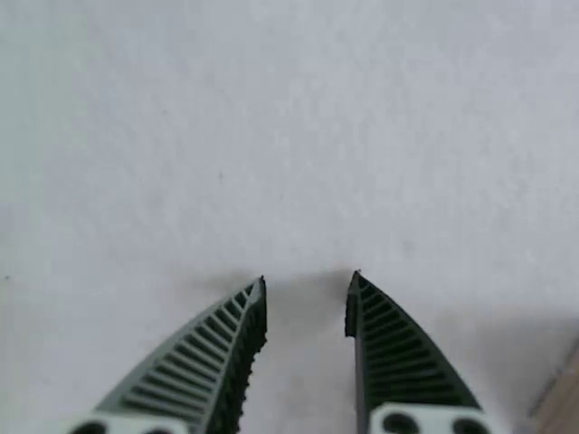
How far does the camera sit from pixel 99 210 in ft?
0.41

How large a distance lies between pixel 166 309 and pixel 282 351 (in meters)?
0.04

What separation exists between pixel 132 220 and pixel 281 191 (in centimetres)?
4.7

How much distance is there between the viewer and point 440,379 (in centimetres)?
8.3

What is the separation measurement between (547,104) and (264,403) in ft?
0.42

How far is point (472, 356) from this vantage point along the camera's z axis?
135mm

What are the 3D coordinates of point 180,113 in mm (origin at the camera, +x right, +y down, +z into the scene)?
(-32, -31, 121)

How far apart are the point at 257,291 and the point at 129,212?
4.8cm

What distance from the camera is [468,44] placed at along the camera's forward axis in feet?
0.39

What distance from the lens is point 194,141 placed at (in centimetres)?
12.2

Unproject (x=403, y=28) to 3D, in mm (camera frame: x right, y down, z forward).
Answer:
(33, -54, 118)

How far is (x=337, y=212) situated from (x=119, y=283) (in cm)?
7.2

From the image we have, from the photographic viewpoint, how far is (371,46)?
118mm

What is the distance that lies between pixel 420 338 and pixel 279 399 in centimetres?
6.3

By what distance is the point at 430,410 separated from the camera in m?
0.07

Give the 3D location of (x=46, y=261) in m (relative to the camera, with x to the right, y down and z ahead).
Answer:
(-0.076, 0.014, 0.128)

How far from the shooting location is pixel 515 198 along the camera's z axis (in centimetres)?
12.7

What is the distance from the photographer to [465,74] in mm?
120
